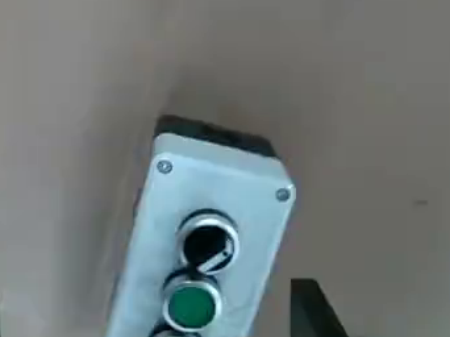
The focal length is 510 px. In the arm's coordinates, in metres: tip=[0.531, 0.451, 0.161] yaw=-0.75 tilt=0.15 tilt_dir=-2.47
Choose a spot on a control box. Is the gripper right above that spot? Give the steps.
Control box: at (217, 195)
Spot straight below the gripper: (162, 177)
Offset right in the picture ≈ 0.025 m
Offset up in the picture ≈ -0.009 m
Picture right, in the arm's axes = (cos(yaw), sin(yaw)) = (cos(-0.75), sin(-0.75)) = (0.732, -0.682)
Picture up, in the arm's axes = (-sin(yaw), cos(yaw)) = (0.682, 0.732)
Move = offset right × picture right + offset up × picture up = 0.025 × (0.732, -0.682) + (-0.009) × (0.682, 0.732) = (0.012, -0.024) m
New position = tip + move = (0.531, 0.451) + (0.012, -0.024) = (0.543, 0.427) m
Length of the move = √(0.012² + (-0.024)²) = 0.027 m
Lined up (within 0.02 m)? 0.027 ≥ 0.02, so no
